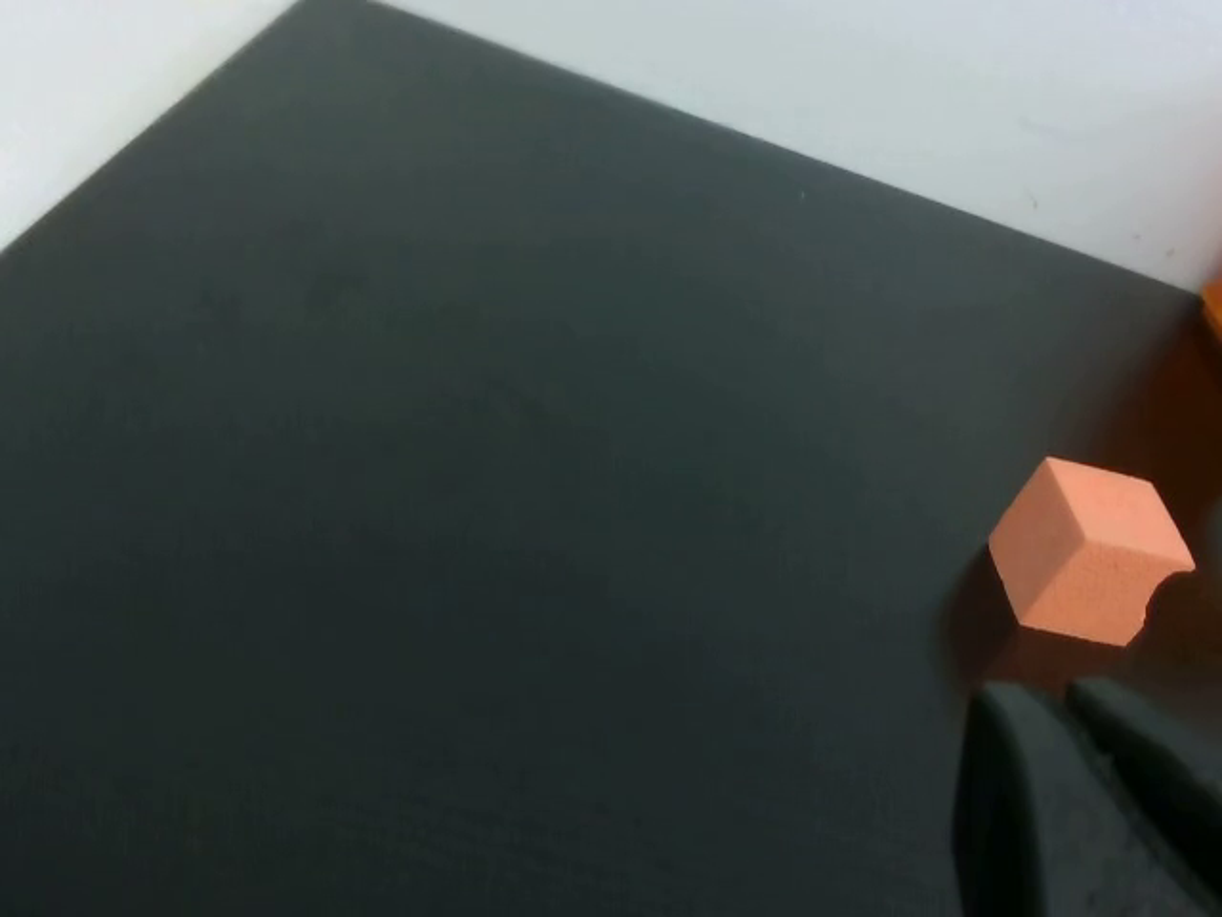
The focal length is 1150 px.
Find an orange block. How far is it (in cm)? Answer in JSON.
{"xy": [1087, 551], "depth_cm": 32.3}
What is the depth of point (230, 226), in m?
0.373
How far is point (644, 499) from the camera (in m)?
0.332
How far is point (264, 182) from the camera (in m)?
0.400
